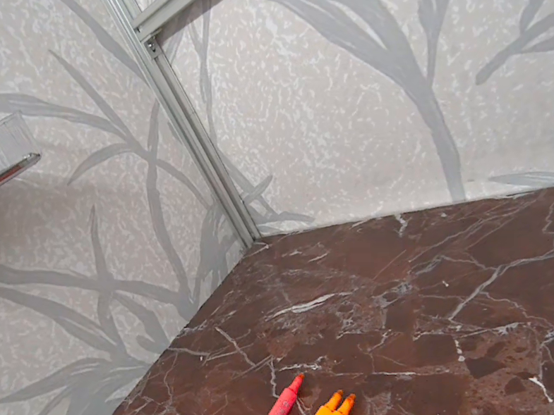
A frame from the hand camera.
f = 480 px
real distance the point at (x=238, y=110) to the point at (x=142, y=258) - 28.1 cm
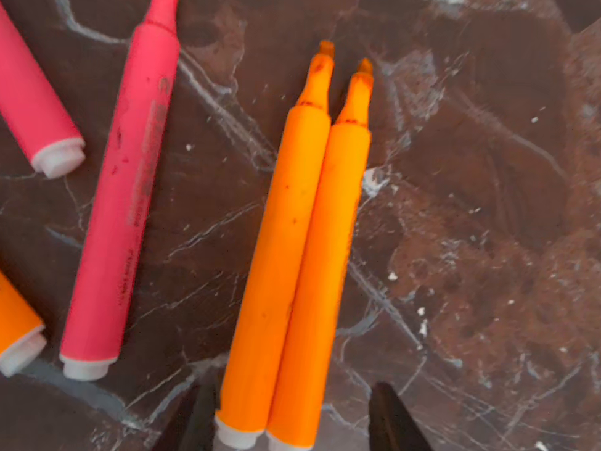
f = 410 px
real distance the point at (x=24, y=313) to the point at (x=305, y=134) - 9.4 cm
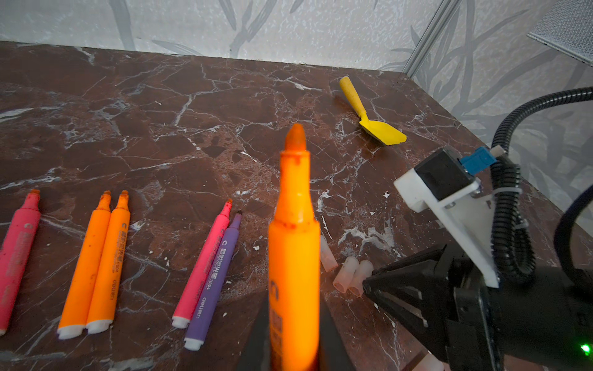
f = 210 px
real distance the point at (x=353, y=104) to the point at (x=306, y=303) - 45.9 cm
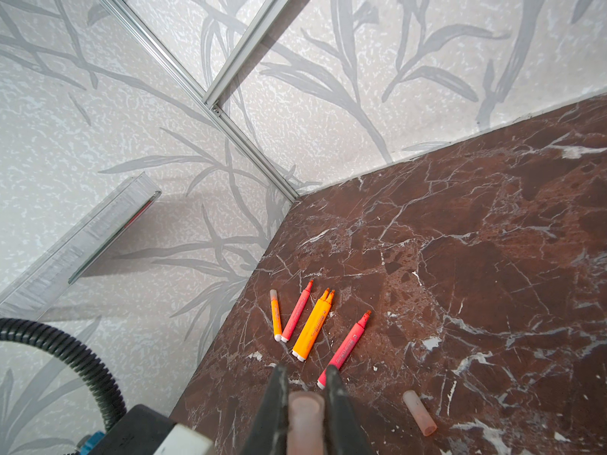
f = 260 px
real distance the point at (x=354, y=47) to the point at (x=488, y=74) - 23.6 cm
